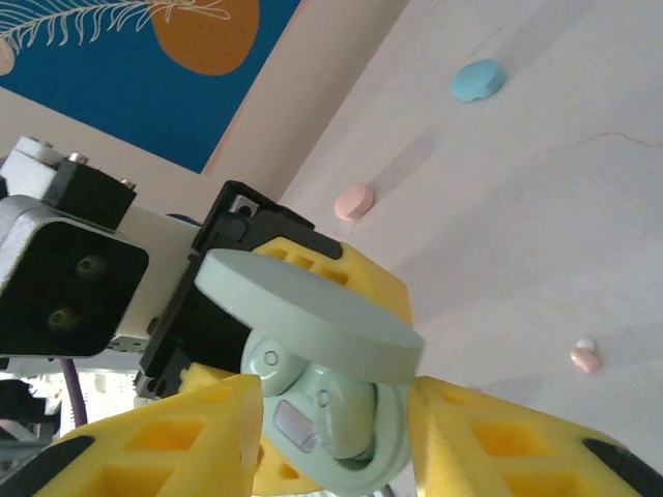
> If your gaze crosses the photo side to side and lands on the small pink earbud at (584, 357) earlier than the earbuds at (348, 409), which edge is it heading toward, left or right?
Left.
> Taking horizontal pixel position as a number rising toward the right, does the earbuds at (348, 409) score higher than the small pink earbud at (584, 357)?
No.
